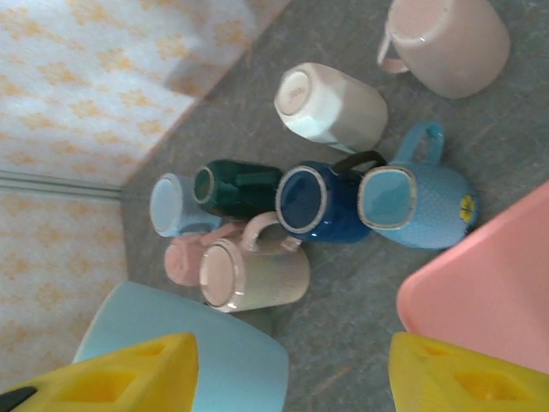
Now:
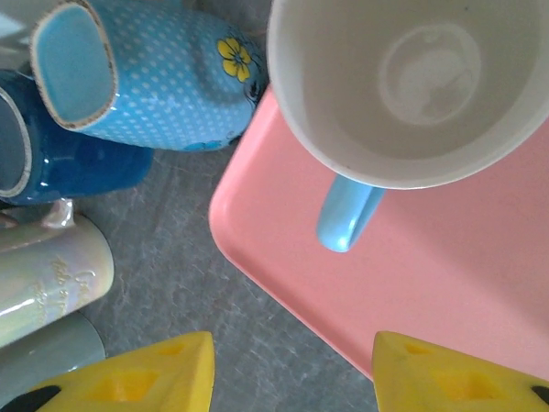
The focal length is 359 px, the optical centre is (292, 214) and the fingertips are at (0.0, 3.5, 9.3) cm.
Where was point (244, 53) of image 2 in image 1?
[472, 205]
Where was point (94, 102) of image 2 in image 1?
[389, 218]
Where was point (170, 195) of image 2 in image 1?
[372, 260]
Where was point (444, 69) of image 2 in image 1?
out of view
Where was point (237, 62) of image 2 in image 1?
[467, 211]
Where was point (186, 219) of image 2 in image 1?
[377, 280]
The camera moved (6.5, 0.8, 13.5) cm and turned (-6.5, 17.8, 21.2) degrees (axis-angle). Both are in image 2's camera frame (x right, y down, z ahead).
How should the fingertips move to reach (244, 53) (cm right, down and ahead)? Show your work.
Match in image 1: (472, 205)
Lens distortion: small
Corrected for the turn = (472, 205) rotated by (6.5, -17.8, -21.2) degrees = (331, 127)
Parallax in x = 331 - 244 = 87 px
Pixels from centre = 331 - 292 = 39 px
Depth = (focal length × move right - pixels from centre × move ahead) / parallax = (359 × 6.5 - 39 × 13.5) / 87 = (2333.5 - 526.5) / 87 = 1807 / 87 = 20.8 cm
Right of the camera = (x - centre x) × depth / focal length = (244 - 292) × 20.8 / 359 = -2.8 cm
Down from the camera = (y - centre y) × depth / focal length = (53 - 214) × 20.8 / 359 = -9.3 cm
From the fingertips = (right, down, depth) - fingertips = (-2.8, -9.3, 20.8) - (0.0, 3.5, 9.3) = (-2.8, -12.8, 11.5) cm
If I closed now, would that point be between the fingertips? no
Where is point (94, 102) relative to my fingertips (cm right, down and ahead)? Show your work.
Match in image 1: (389, 218)
Lens distortion: small
Corrected for the turn = (389, 218) rotated by (6.5, -17.8, -21.2) degrees = (265, 164)
Parallax in x = 265 - 94 = 171 px
Pixels from centre = 265 - 292 = -27 px
Depth = (focal length × move right - pixels from centre × move ahead) / parallax = (359 × 6.5 - (-27) × 13.5) / 171 = (2333.5 - (-364.5)) / 171 = 2698 / 171 = 15.8 cm
Right of the camera = (x - centre x) × depth / focal length = (94 - 292) × 15.8 / 359 = -8.7 cm
Down from the camera = (y - centre y) × depth / focal length = (102 - 214) × 15.8 / 359 = -4.9 cm
From the fingertips = (right, down, depth) - fingertips = (-8.7, -4.9, 15.8) - (0.0, 3.5, 9.3) = (-8.7, -8.4, 6.5) cm
If I closed now, would that point be between the fingertips? no
